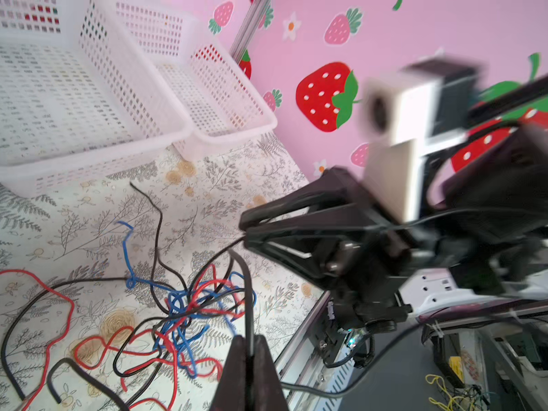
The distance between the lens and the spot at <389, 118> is 5.1 in.
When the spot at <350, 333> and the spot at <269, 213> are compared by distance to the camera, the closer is the spot at <269, 213>.
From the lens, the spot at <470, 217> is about 7.1 in away.
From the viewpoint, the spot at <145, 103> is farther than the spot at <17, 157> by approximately 4.3 in.
